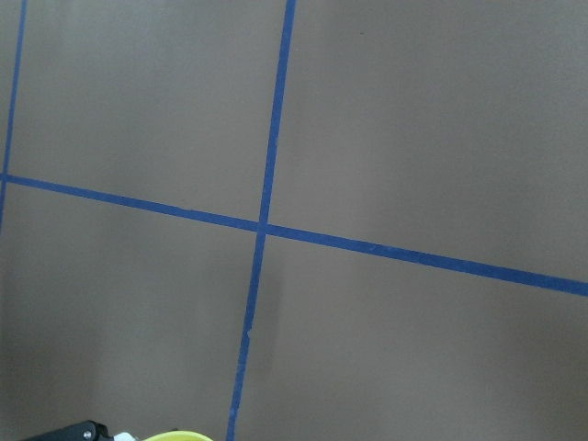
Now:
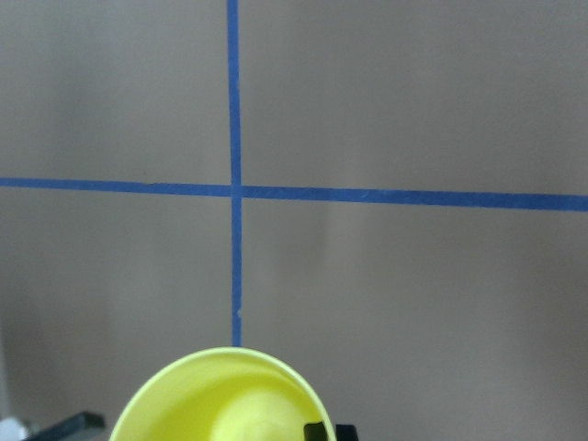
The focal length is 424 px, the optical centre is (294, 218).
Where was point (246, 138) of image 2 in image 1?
[278, 185]
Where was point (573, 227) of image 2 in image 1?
[539, 300]
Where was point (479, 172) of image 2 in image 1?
[468, 244]
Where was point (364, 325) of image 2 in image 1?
[356, 360]
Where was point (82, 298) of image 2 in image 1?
[102, 301]
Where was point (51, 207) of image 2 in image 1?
[91, 215]
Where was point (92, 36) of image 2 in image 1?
[158, 78]
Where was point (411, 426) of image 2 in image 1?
out of view
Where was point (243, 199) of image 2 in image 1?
[266, 236]
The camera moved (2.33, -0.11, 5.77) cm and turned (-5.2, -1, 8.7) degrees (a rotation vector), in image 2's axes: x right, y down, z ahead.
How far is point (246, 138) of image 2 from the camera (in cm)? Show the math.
Same point in image 1: (278, 185)
Lens distortion: small
With the camera's turn undone = (278, 185) rotated by (5.2, 1, -8.7) degrees = (277, 148)
Parallax in x = 277 − 246 = 31 px
Pixels from centre = 277 − 294 = -17 px
Depth = (focal length × move right − pixels from centre × move ahead) ÷ parallax = (424 × 2.33 − (-17) × 5.77) ÷ 31 = (987.92 − (-98.09)) ÷ 31 = 1086.01 ÷ 31 = 35.0 cm
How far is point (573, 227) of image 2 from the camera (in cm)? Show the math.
Same point in image 1: (539, 300)
Lens distortion: small
With the camera's turn undone = (539, 300) rotated by (5.2, 1, -8.7) degrees = (553, 223)
Parallax in x = 553 − 573 = -20 px
Pixels from centre = 553 − 294 = 259 px
Depth = (focal length × move right − pixels from centre × move ahead) ÷ parallax = (424 × 2.33 − 259 × 5.77) ÷ (-20) = (987.92 − 1494.43) ÷ (-20) = -506.51 ÷ (-20) = 25.3 cm
